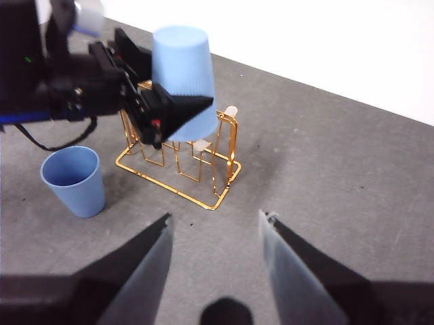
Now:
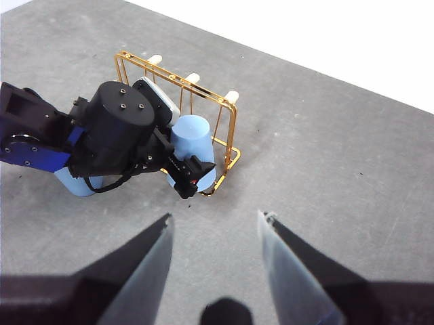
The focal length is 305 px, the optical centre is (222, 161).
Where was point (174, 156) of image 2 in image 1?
moved
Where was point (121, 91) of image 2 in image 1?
moved
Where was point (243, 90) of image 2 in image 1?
[242, 107]
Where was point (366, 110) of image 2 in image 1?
[364, 124]
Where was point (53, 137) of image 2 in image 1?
moved
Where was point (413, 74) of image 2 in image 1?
[409, 87]
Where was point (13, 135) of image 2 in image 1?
moved
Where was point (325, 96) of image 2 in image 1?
[323, 111]
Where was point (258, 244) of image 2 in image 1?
[261, 262]
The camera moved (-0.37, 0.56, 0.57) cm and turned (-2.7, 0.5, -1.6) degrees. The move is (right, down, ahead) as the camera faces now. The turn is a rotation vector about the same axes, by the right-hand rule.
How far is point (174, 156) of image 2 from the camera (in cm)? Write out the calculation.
Match in image 1: it moved, so can't triangulate
Depth ~ 39.0 cm
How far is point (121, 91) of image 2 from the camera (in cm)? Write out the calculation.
Match in image 1: it moved, so can't triangulate
Depth ~ 30.6 cm
